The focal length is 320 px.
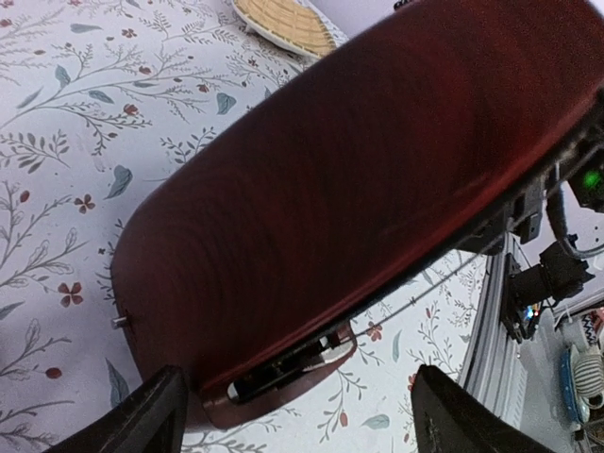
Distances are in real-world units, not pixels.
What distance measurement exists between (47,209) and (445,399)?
20.3 cm

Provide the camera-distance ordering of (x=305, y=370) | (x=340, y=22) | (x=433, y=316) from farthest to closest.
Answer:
(x=340, y=22), (x=433, y=316), (x=305, y=370)

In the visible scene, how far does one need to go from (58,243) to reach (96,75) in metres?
0.145

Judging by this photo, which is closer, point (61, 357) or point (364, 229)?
point (364, 229)

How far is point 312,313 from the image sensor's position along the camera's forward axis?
0.265ft

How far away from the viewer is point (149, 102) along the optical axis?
0.729ft

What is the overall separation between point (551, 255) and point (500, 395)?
23.1 cm

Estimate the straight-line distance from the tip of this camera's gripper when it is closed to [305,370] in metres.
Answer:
0.006

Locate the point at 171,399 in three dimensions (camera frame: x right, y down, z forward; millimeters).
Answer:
(-38, 53, 81)

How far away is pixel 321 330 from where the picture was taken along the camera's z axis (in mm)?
81

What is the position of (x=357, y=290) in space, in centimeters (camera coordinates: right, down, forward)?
(1.4, 1.6, 7.6)

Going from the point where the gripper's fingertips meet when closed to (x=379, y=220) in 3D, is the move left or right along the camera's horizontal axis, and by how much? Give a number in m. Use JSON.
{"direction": "right", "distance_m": 0.019}

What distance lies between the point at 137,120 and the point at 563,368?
2.789 ft

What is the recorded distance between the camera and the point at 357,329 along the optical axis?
0.769 ft

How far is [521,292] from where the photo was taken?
17.06 inches

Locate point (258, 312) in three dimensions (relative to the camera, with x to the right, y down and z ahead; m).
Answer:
(-0.012, 0.026, 0.089)

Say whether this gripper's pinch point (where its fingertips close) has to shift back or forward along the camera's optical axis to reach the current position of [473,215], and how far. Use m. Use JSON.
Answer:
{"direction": "back", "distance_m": 0.027}

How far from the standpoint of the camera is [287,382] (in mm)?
99

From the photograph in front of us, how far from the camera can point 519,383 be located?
1.157ft

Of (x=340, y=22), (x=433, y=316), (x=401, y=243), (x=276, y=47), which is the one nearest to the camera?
(x=401, y=243)

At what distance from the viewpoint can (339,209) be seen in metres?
0.082

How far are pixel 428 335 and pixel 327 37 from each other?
1.387ft

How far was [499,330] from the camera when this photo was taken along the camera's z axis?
0.380m

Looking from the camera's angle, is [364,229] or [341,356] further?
[341,356]

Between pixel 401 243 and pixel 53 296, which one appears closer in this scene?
pixel 401 243

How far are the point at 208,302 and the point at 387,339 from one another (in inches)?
7.61

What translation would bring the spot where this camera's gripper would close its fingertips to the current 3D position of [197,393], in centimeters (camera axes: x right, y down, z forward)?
(-3.5, 0.7, 0.4)
